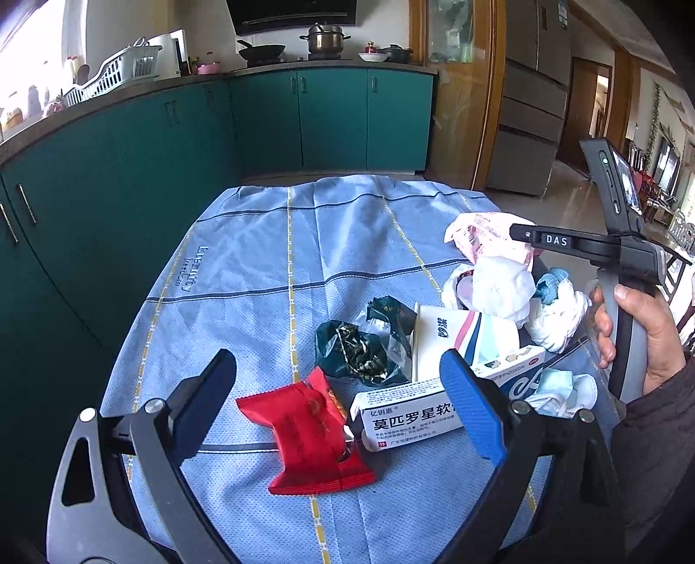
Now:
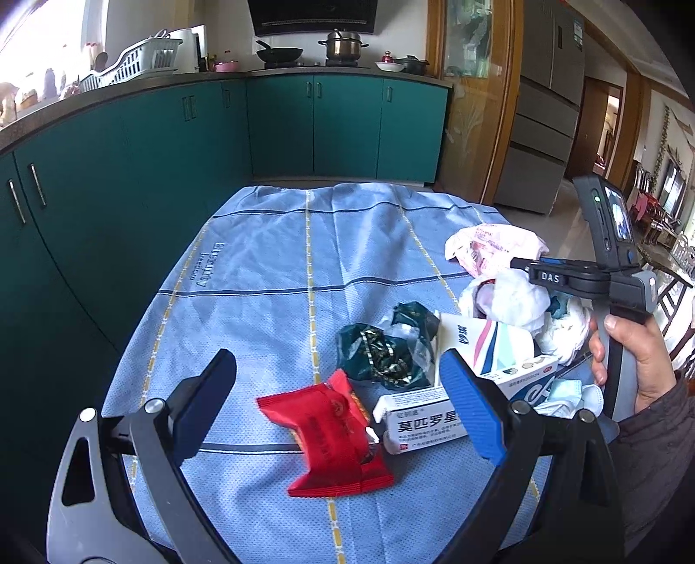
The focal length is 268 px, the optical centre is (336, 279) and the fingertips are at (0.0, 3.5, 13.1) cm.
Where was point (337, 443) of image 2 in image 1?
[312, 441]
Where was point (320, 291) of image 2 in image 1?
[300, 289]
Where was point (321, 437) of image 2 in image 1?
[295, 436]
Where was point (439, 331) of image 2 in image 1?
[416, 325]
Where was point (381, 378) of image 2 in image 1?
[357, 375]
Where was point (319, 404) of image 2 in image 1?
[295, 403]
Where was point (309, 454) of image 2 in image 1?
[284, 454]
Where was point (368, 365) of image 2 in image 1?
[344, 362]
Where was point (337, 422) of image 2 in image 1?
[313, 421]
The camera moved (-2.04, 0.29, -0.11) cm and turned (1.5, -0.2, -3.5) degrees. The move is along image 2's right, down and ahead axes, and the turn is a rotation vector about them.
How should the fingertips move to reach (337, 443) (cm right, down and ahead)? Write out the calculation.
Same point in image 1: (312, 441)
Lens distortion: too large to triangulate
Depth by eye: about 13.6 cm
Right of the camera: about 0.0 cm
Down from the camera: about 9.6 cm
Offset = (right, down, depth) - fingertips = (0.0, 9.6, 13.6) - (0.0, 3.5, 13.1) = (0.0, 6.1, 0.5) cm
Between the fingers? no
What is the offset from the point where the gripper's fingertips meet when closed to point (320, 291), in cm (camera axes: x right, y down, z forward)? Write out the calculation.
Same point in image 1: (300, 289)
Lens distortion: small
With the camera's turn undone = (300, 289) rotated by (-1.5, 0.2, 3.5) degrees = (300, 294)
Disparity in x = 300 - 320 = -20 px
Pixels from centre = 300 - 336 = -36 px
Depth = (focal length * move right - pixels from centre * move ahead) / disparity = (268 * (-2.04) - (-36) * (-0.11)) / (-20) = (-546.72 - 3.96) / (-20) = -550.68 / (-20) = 27.5 cm
Right of the camera = (x - centre x) * depth / focal length = (320 - 336) * 27.5 / 268 = -1.6 cm
Down from the camera = (y - centre y) * depth / focal length = (291 - 279) * 27.5 / 268 = 1.2 cm
Offset = (right, down, depth) - fingertips = (-1.6, 1.2, 27.5) - (0.0, 3.5, 13.1) = (-1.6, -2.3, 14.4) cm
Between the fingers? no
